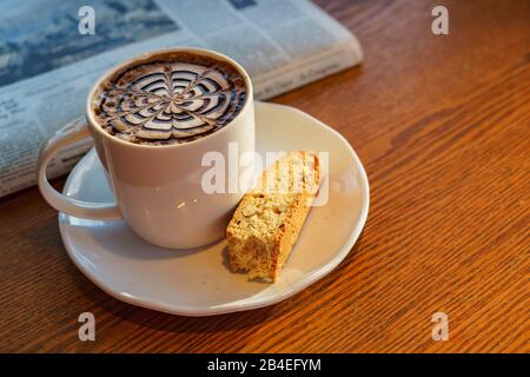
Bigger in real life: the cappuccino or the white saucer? The white saucer
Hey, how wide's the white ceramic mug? 0.097 m
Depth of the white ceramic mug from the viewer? 0.442 m
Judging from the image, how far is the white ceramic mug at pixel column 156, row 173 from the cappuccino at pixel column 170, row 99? 0.045 m
